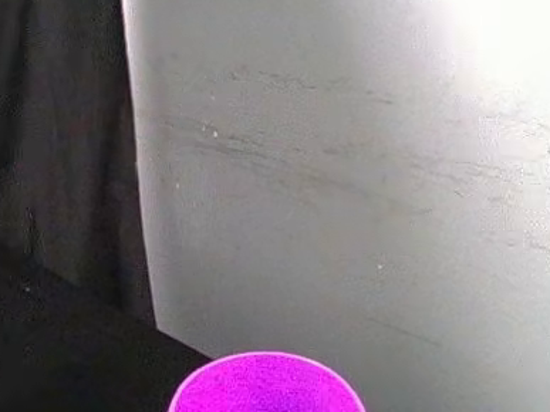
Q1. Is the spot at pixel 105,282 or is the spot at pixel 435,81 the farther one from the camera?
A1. The spot at pixel 105,282

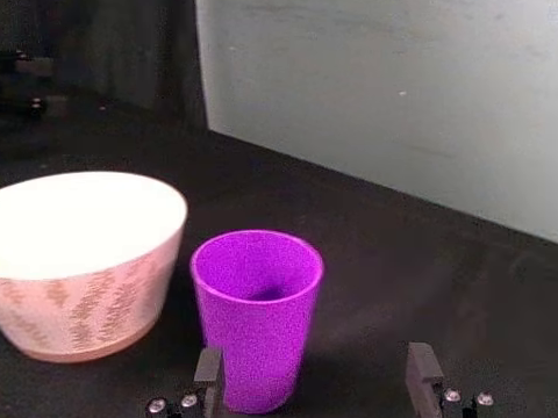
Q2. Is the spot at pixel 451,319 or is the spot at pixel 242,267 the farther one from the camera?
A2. The spot at pixel 451,319

